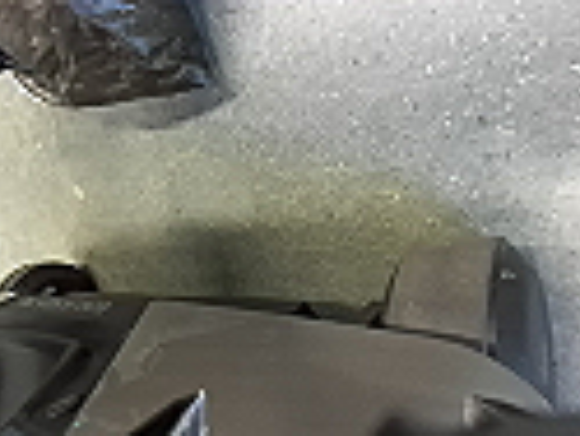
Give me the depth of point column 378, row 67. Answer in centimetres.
Around 32.0 centimetres.
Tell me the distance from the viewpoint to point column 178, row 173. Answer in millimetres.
Around 470 millimetres.
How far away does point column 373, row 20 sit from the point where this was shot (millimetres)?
Around 314 millimetres.
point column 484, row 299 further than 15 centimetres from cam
Yes.
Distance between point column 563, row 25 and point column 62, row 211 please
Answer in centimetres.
Around 64.8 centimetres.
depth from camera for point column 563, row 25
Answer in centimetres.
Around 25.5 centimetres.
